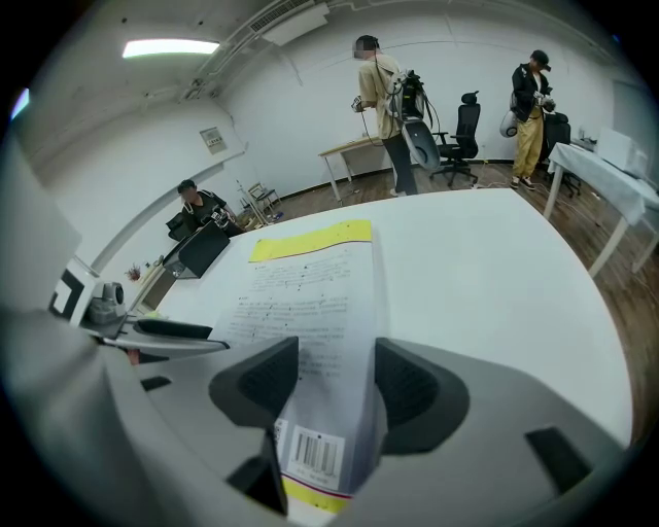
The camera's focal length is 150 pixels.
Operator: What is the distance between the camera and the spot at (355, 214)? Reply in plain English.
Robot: 0.248 metres.
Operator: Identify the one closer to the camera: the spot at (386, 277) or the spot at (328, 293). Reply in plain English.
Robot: The spot at (328, 293) is closer to the camera.
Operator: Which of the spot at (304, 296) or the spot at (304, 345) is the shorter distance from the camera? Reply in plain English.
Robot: The spot at (304, 345) is the nearer one.
